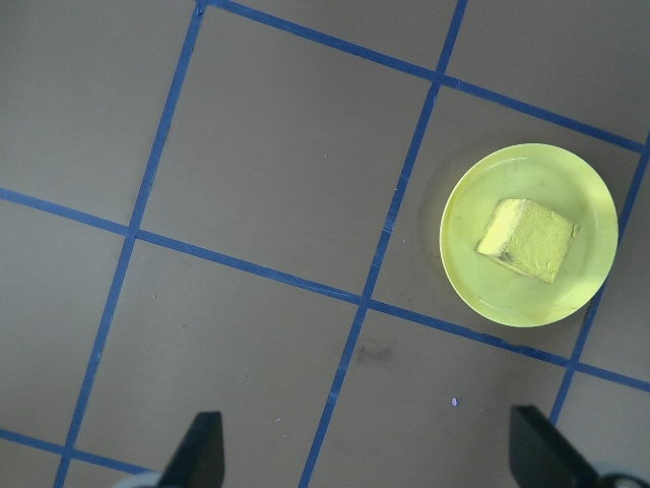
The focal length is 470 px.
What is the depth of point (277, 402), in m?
0.493
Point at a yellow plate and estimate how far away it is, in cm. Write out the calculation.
Pixel: (544, 173)
Edge pixels: (528, 143), (528, 326)
Size in pixels = 326 - 143 = 183 px
Real size ≈ 18.7 cm
Distance = focal length * real size / size in pixels = 470 * 18.7 / 183 = 48.0 cm
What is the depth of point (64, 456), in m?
0.484
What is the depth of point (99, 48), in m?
0.452
